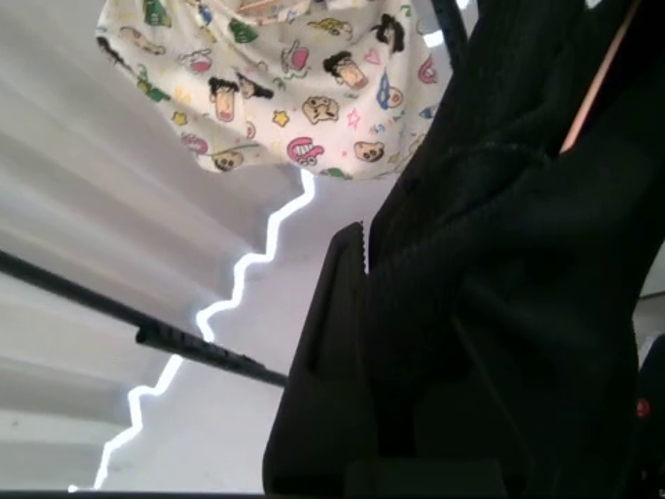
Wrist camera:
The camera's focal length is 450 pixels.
(1) Pixel x=28, y=46 and pixel x=161, y=305: which one is nearer to the camera?
a. pixel x=161, y=305
b. pixel x=28, y=46
Solution: b
(2) depth check: pixel x=283, y=248 beyond pixel x=4, y=229?
a. No
b. Yes
Solution: b
(3) Tell me if pixel x=176, y=373 is beyond 2 feet from the camera.
a. Yes
b. No
Solution: a
(4) What's the range from the camera to pixel x=3, y=240?
a. 10 feet
b. 18 feet
c. 6 feet
d. 3 feet
Solution: d
(5) Depth reading at pixel x=78, y=424?
a. 4 feet
b. 3 feet
Solution: a
(6) How far is pixel x=176, y=373 away from pixel x=78, y=424? (Unit: feet) Roughly is fine.
Solution: 1 foot
